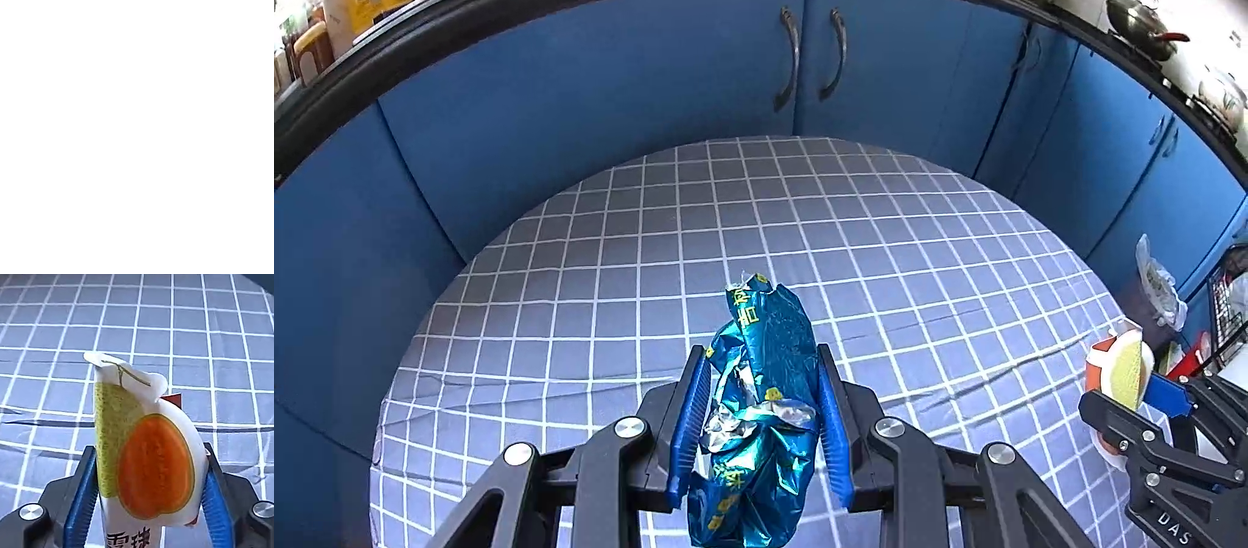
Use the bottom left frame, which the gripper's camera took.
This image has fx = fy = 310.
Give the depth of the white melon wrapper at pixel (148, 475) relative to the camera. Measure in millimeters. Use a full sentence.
Measured from the camera, the white melon wrapper at pixel (148, 475) is 106 millimeters away.
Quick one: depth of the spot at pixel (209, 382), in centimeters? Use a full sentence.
The estimated depth of the spot at pixel (209, 382) from the camera is 19.4 centimeters.
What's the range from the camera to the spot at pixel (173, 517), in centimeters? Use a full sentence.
In this image, the depth of the spot at pixel (173, 517) is roughly 11.1 centimeters.
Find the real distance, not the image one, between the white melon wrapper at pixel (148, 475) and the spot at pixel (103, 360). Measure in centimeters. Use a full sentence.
The 3D distance between the white melon wrapper at pixel (148, 475) and the spot at pixel (103, 360) comes to 4.2 centimeters.
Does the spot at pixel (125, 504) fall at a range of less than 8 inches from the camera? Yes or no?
yes
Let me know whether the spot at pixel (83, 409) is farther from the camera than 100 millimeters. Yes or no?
yes
